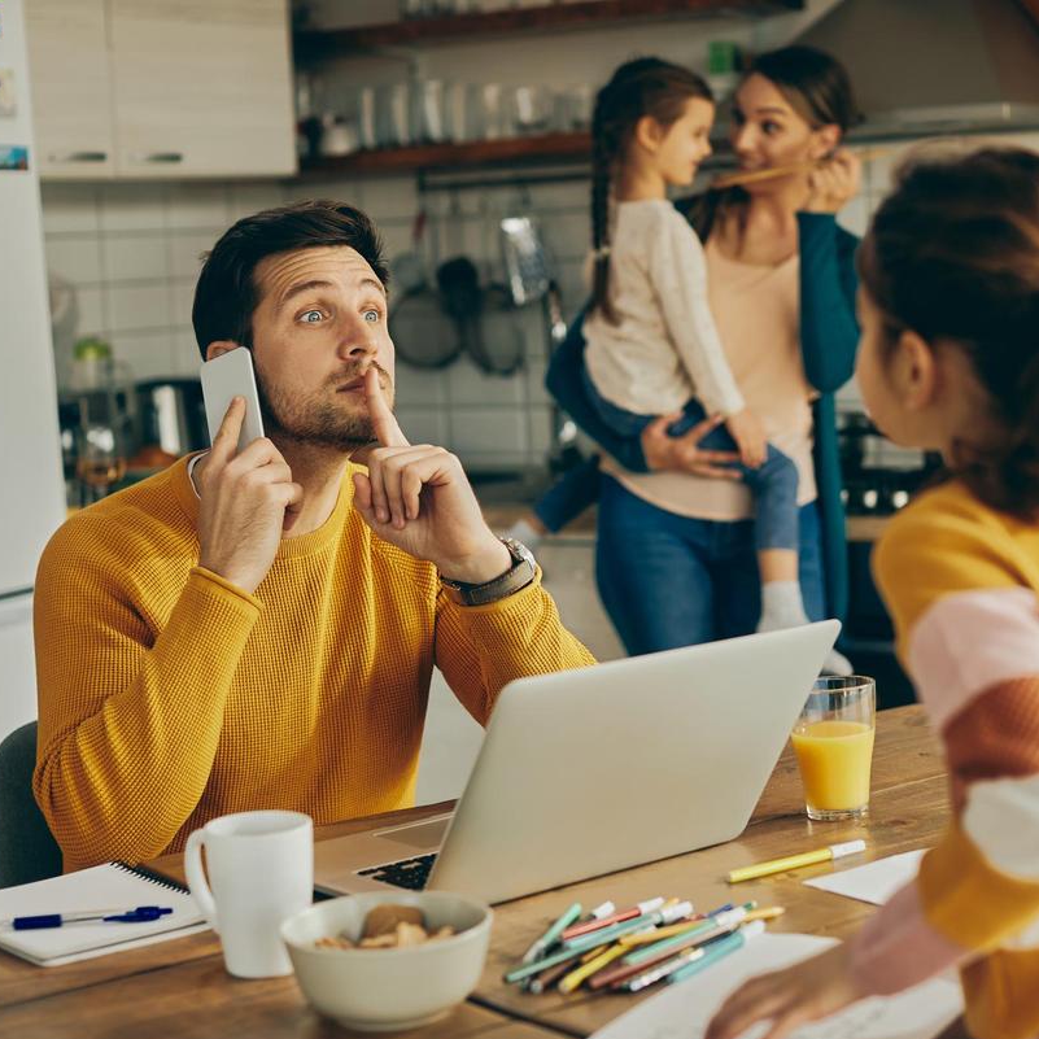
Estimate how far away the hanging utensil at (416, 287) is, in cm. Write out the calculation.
Edge pixels: (415, 216), (457, 360)
Actual span across the line of sight ≈ 37.0 cm
Span in pixels = √((457 - 415)² + (360 - 216)²) = 150 px
Focal length ≈ 1790 px
Depth = focal length · actual span / span in pixels = 1790 · 37.0 / 150 = 441.5 cm
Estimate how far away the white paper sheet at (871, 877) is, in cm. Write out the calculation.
Edge pixels: (805, 883), (924, 849)
Actual span across the line of sight ≈ 9.3 cm
Span in pixels = √((924 - 805)² + (883 - 849)²) = 124 px
Depth = focal length · actual span / span in pixels = 1790 · 9.3 / 124 = 134.2 cm
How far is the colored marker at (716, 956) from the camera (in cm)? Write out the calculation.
Edge pixels: (667, 982), (764, 923)
Actual span across the line of sight ≈ 7.4 cm
Span in pixels = √((764 - 667)² + (982 - 923)²) = 114 px
Depth = focal length · actual span / span in pixels = 1790 · 7.4 / 114 = 116.2 cm
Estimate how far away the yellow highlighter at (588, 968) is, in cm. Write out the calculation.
Edge pixels: (558, 991), (624, 943)
Actual span across the line of sight ≈ 5.2 cm
Span in pixels = √((624 - 558)² + (991 - 943)²) = 82 px
Depth = focal length · actual span / span in pixels = 1790 · 5.2 / 82 = 113.5 cm
